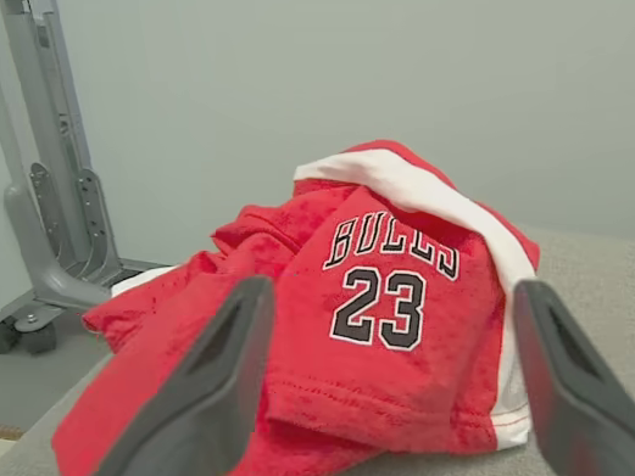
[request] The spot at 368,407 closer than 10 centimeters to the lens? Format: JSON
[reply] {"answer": false}
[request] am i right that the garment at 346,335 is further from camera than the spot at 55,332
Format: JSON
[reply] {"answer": false}
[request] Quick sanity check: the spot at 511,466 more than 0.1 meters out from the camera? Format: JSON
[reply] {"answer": true}
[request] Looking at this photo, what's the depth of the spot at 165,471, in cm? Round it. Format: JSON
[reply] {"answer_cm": 7}
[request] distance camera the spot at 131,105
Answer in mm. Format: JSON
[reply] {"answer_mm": 936}
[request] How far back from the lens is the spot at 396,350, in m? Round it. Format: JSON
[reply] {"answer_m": 0.23}
